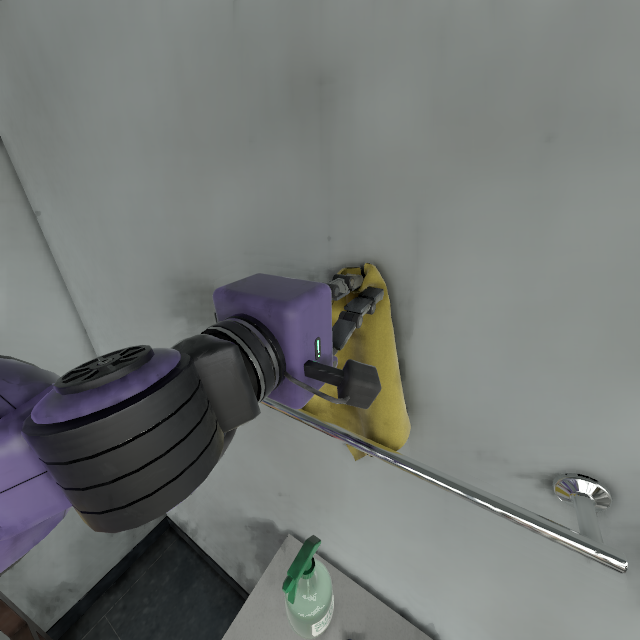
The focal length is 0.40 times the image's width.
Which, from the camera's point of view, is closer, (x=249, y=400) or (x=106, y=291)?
(x=249, y=400)

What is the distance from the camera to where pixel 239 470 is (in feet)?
2.588

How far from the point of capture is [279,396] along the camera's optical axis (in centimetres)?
21.1

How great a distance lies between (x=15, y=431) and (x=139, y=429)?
6.0cm

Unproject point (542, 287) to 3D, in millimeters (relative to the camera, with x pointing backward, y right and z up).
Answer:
(-256, 208, 30)

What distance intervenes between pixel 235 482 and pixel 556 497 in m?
0.799

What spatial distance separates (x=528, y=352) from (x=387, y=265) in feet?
0.567

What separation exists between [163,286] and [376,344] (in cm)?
52.5

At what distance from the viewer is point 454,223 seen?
0.901 ft

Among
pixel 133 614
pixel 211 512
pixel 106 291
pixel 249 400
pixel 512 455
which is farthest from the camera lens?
pixel 133 614

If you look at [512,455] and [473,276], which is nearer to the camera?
[473,276]

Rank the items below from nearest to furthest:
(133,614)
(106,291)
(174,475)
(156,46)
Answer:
(174,475) → (156,46) → (106,291) → (133,614)

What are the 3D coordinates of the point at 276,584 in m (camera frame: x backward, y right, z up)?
(-0.653, -0.104, -0.631)

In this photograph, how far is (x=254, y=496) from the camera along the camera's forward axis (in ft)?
2.632

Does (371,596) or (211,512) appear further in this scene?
(211,512)

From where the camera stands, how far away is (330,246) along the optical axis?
359 mm

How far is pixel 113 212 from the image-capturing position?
619 mm

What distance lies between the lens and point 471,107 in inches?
9.27

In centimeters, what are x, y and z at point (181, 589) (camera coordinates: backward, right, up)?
(-134.8, -68.2, -132.7)

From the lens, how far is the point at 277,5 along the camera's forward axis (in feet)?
0.936

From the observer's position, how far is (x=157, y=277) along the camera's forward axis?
624 mm

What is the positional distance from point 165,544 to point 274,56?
2127 millimetres

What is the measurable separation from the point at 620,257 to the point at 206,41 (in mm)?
502
